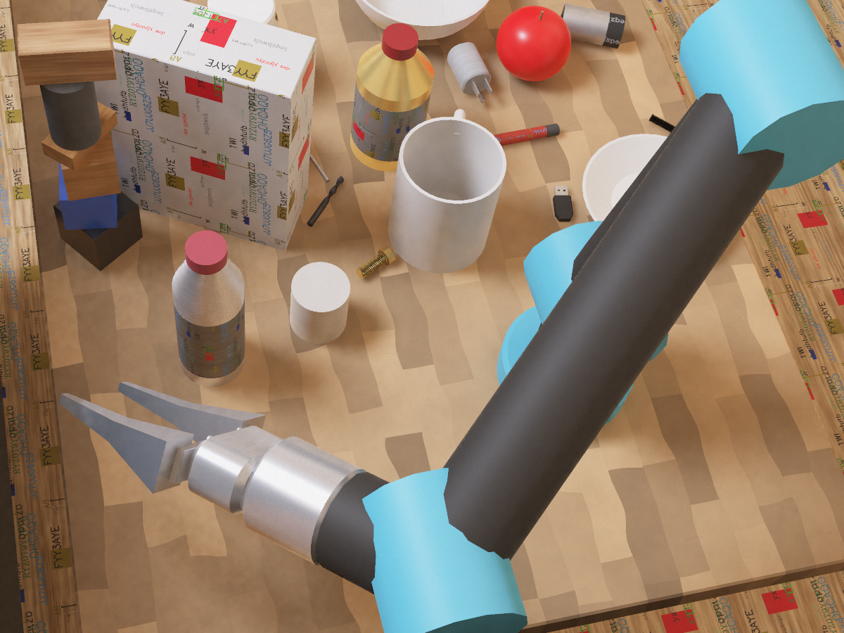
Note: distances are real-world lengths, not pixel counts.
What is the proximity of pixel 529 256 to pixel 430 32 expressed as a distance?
0.323m

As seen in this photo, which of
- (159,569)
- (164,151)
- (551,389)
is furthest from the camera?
(164,151)

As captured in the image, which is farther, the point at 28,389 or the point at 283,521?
the point at 28,389

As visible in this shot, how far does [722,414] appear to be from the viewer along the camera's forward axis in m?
1.093

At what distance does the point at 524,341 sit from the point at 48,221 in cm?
42.3

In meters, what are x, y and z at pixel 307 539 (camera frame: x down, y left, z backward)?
(0.137, 0.071, -0.796)

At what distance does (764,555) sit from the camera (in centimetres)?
103.2

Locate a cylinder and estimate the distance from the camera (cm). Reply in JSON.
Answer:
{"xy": [319, 302], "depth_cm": 104.3}

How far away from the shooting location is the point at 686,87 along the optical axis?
2.252 m

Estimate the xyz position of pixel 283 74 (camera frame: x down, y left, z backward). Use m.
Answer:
(-0.180, 0.103, -0.960)

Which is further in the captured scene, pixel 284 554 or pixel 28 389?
pixel 28 389

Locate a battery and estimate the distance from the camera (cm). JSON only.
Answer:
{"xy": [593, 25], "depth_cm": 126.6}

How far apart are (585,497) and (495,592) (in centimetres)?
30.4

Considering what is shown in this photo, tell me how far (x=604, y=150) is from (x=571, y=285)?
17.06 inches

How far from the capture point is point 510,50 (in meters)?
1.215

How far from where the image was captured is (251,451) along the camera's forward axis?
829 mm

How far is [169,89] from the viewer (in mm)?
980

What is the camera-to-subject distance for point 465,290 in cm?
112.8

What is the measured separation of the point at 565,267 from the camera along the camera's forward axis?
962mm
